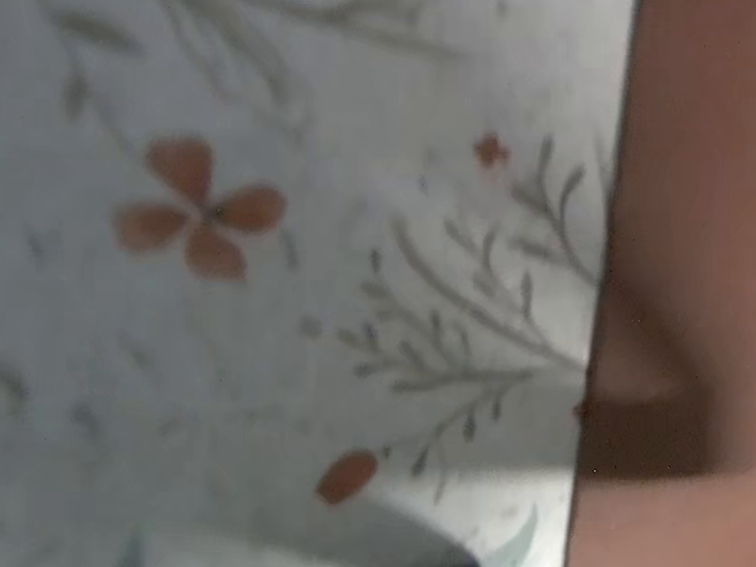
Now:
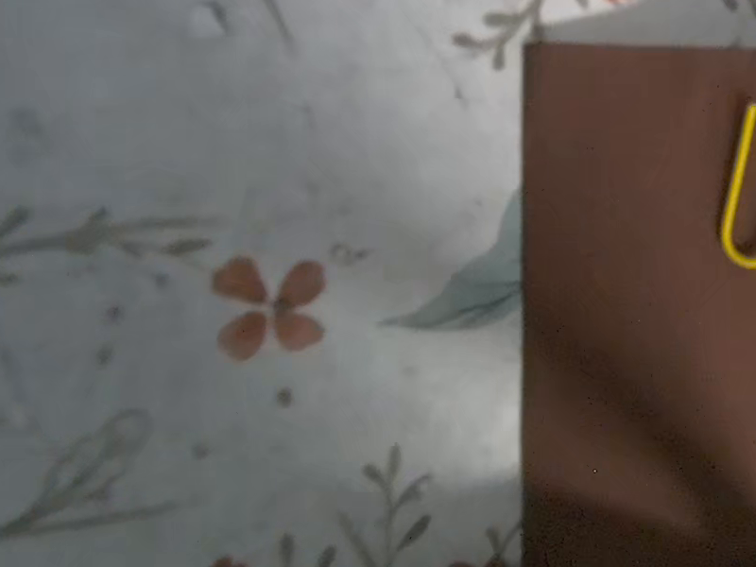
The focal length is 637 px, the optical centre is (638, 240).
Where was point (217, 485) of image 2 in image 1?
[507, 53]
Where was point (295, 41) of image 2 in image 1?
out of view
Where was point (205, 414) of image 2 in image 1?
out of view
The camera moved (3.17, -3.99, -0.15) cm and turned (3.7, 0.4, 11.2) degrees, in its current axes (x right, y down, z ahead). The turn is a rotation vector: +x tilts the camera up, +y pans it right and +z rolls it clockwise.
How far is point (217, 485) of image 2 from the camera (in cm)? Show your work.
Same point in image 1: (507, 53)
Lens distortion: small, but non-square pixels can throw off triangulation
Estimated depth ≈ 7.7 cm
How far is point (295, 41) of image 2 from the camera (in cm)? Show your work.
Same point in image 1: out of view, so can't triangulate
Estimated depth ≈ 7.2 cm
